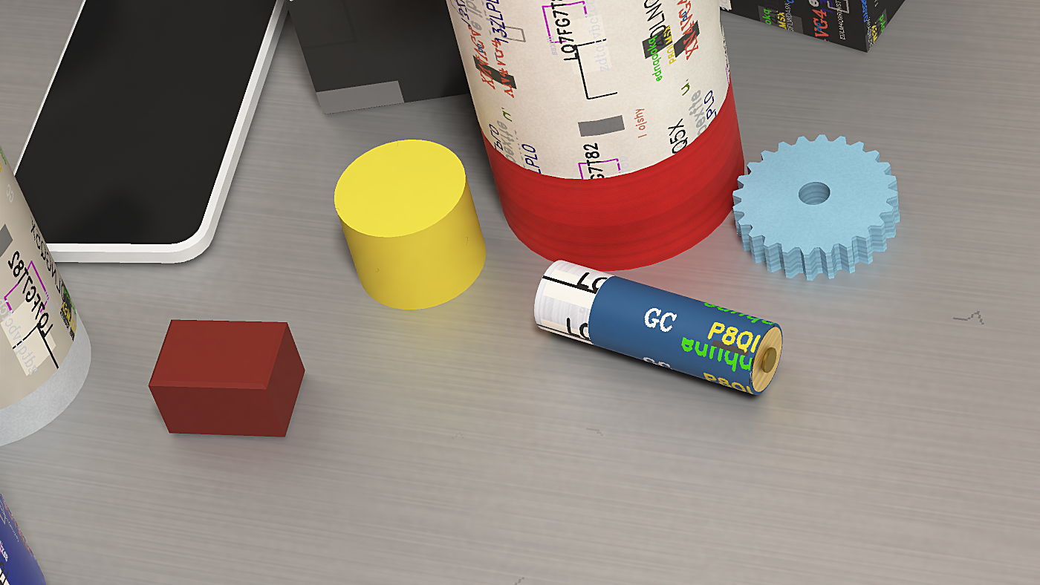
Estimate how far from the lens the block at pixel (227, 378) is. Report lengths in cm.

~73.6cm

Give me the depth of point (1006, 378). Report lengths in cm.

~71.7cm

In this picture, how far from the camera is the gear at pixel (816, 207) in cm?

~75.7cm

I want to know how far the battery at pixel (659, 327) is from the gear at pixel (816, 207). Report lengths in cm.

~6.6cm

